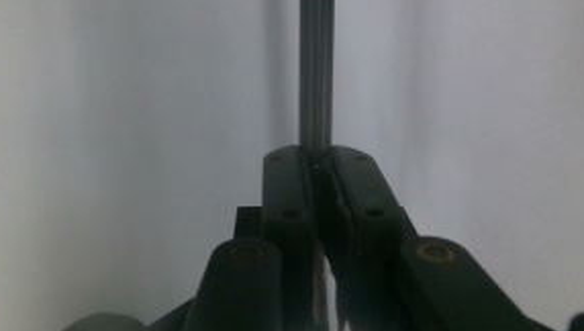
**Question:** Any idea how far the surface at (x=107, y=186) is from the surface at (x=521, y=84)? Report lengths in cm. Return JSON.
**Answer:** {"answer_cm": 14.3}

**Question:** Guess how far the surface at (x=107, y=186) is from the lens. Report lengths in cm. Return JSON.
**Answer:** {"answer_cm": 15.4}

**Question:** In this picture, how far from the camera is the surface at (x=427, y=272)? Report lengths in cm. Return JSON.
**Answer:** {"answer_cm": 6.7}

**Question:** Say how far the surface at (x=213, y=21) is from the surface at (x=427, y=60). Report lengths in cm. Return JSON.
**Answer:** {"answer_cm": 7.1}

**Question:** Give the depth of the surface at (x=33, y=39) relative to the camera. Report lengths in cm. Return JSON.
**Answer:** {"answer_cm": 14.9}

